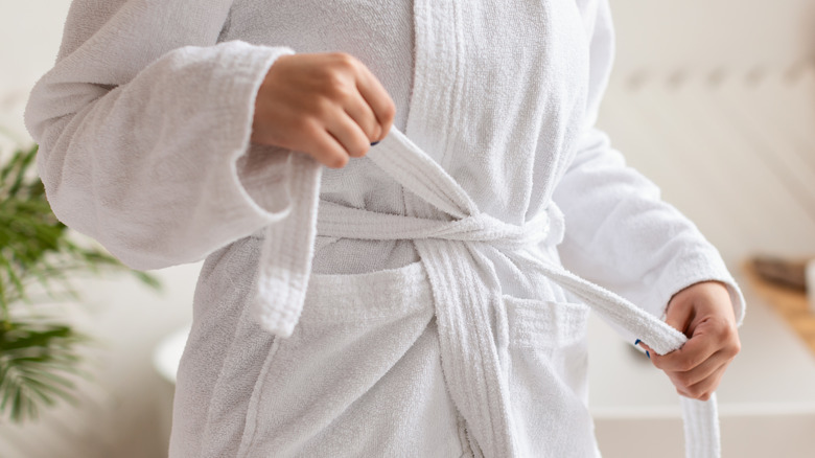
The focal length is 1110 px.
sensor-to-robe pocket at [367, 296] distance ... 1.22 metres
